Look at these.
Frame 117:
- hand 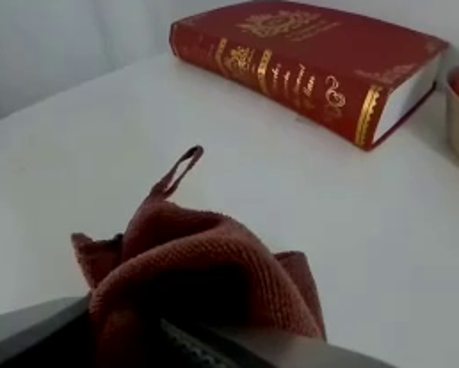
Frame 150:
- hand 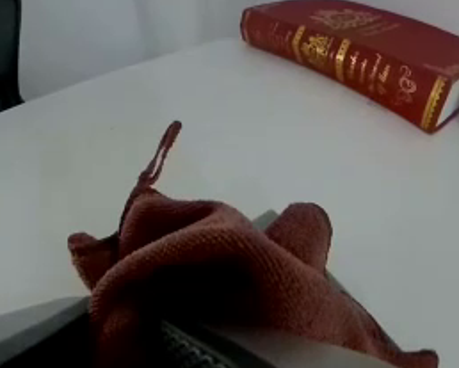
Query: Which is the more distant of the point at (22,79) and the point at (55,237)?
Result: the point at (22,79)
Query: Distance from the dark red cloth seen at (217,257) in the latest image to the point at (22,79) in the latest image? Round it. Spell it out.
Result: one hundred forty centimetres
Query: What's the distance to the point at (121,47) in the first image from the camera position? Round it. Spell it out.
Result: ninety-six centimetres
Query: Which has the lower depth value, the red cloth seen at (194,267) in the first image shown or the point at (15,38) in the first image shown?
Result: the red cloth seen at (194,267) in the first image shown
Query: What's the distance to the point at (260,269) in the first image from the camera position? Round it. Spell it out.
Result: nine centimetres
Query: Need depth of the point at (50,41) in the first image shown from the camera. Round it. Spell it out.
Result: ninety-five centimetres
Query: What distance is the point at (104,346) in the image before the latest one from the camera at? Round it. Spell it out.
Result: eight centimetres
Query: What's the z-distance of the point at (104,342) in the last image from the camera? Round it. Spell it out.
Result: eight centimetres
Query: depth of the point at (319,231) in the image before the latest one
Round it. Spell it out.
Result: sixteen centimetres
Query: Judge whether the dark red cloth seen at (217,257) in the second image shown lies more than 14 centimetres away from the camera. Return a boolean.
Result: false
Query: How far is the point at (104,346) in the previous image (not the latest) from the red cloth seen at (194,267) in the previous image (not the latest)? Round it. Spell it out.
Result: four centimetres
